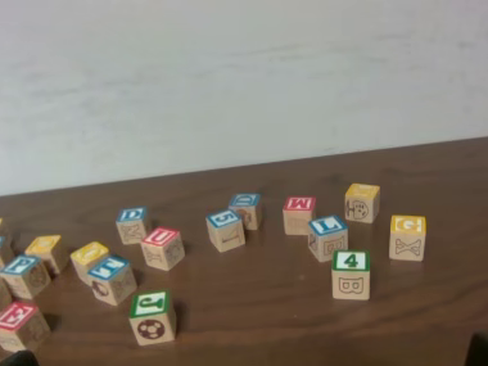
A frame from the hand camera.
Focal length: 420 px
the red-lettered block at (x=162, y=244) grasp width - 4 cm
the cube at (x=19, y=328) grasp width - 4 cm
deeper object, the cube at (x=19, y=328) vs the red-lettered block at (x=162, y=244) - the red-lettered block
